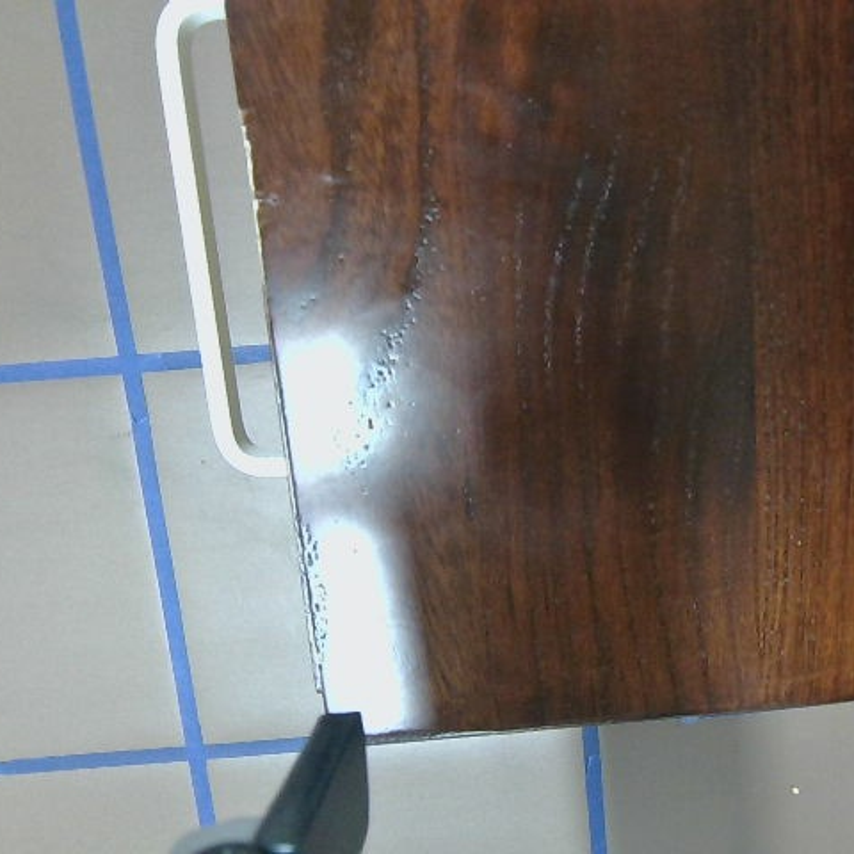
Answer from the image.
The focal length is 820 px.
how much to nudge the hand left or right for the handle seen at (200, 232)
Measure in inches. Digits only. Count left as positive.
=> 5.4
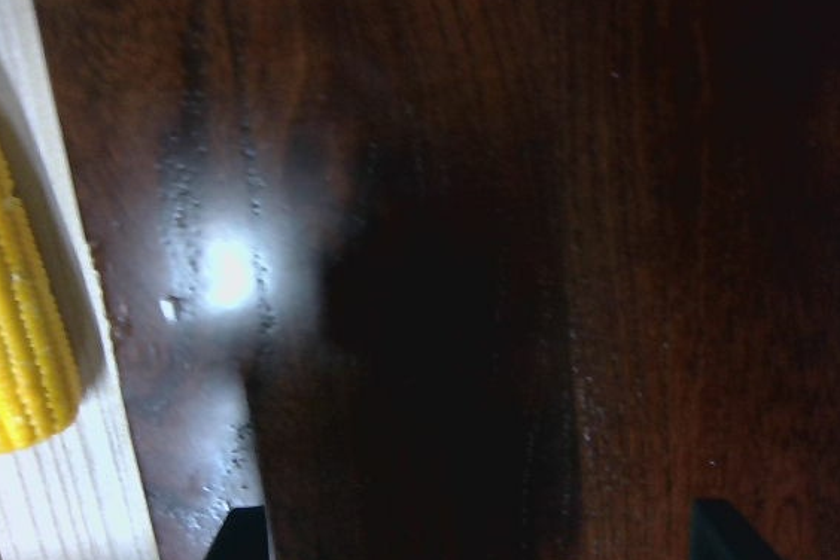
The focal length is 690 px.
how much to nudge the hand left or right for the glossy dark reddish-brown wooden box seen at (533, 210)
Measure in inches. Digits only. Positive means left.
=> -0.9
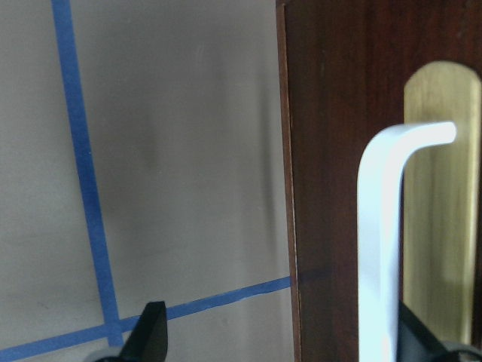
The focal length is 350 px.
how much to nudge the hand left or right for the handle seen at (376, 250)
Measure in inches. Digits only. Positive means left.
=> -1.5
